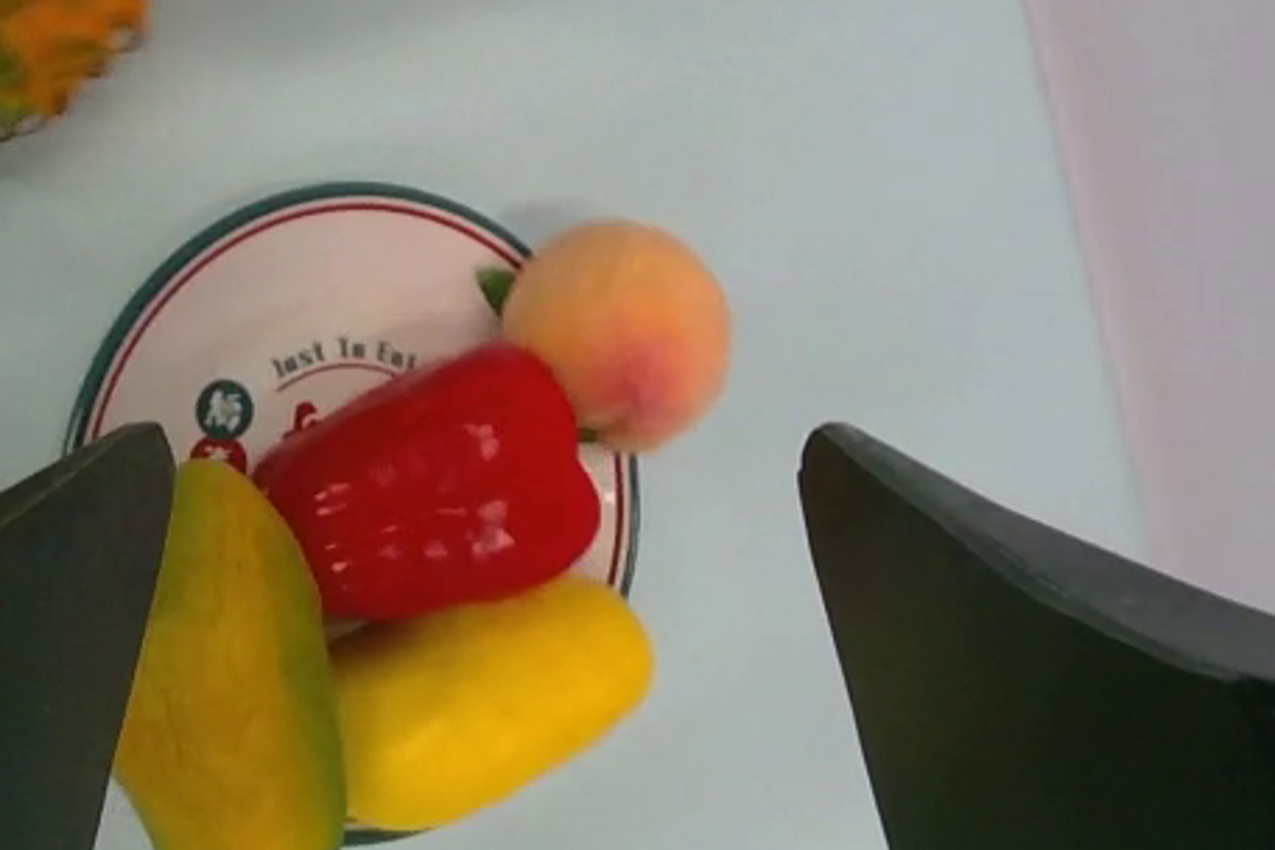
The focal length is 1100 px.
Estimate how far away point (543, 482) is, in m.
0.304
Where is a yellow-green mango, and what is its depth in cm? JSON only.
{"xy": [230, 764], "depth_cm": 25.1}
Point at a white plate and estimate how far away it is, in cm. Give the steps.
Pixel: (322, 289)
Edges: (67, 434), (475, 213)
Apparent size = √((475 - 67)² + (434 - 213)²) = 464 px
Actual size ≈ 14.5 cm
Distance = focal length · actual size / apparent size = 1100 · 14.5 / 464 = 34.4 cm
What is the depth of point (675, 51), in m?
0.459
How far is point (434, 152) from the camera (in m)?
0.390
